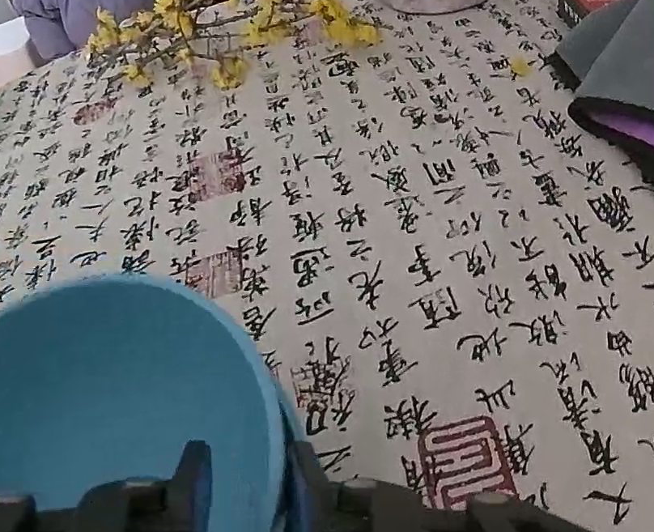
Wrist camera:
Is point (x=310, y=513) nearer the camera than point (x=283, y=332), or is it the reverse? point (x=310, y=513)
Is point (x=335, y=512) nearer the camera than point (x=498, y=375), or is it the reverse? point (x=335, y=512)
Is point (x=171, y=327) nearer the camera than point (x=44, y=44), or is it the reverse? point (x=171, y=327)
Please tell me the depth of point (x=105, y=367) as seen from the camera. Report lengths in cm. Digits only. 18.3
